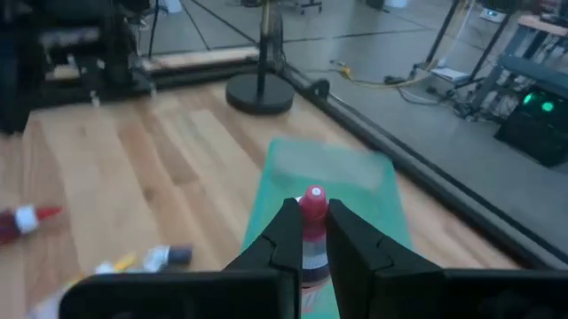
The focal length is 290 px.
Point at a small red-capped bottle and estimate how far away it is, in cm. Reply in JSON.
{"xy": [20, 221], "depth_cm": 31.9}
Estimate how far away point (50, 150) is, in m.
0.445
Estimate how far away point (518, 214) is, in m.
1.715
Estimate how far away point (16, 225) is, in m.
0.317
